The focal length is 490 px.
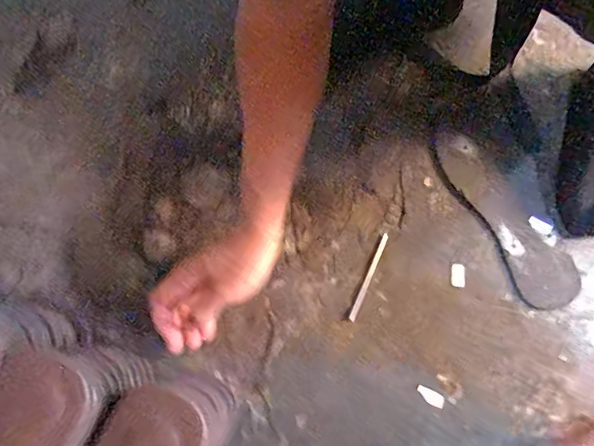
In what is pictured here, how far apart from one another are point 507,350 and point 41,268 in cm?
51.6

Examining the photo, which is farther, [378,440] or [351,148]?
[351,148]

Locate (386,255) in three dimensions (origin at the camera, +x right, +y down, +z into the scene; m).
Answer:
(0.101, 0.037, 0.552)

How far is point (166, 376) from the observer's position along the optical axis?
49.4 centimetres

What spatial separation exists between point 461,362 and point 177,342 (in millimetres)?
297

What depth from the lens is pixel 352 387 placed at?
50.7 cm

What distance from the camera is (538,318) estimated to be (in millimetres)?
528

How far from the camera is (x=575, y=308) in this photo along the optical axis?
531 millimetres

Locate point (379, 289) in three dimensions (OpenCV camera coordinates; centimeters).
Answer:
(9.2, 7.3, 53.9)

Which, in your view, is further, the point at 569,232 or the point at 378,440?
the point at 569,232

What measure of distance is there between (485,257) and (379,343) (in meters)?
0.155

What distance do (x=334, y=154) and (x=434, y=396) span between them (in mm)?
286

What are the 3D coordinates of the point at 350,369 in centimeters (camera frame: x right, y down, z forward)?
(5.6, 15.4, 51.2)

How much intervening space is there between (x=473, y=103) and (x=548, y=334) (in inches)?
10.83

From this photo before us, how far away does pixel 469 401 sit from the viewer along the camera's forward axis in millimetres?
502

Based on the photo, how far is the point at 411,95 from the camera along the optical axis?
583 mm

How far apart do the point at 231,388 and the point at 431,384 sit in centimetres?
20.9

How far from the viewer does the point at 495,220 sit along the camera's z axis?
56.2cm

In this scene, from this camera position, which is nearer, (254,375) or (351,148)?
(254,375)

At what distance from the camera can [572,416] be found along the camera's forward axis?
1.620ft

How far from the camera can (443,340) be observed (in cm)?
52.2
